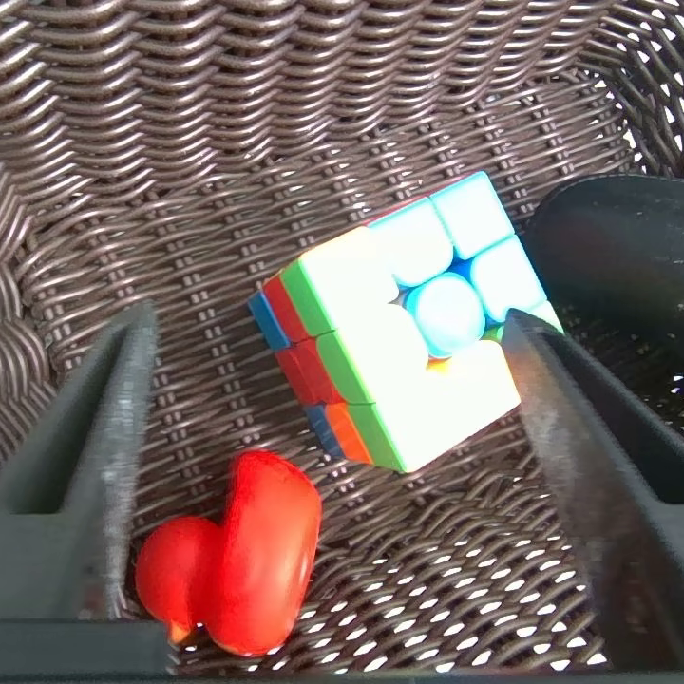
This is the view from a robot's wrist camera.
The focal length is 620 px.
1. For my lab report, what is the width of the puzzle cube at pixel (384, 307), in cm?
8 cm
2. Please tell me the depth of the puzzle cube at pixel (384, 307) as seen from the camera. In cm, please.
14 cm
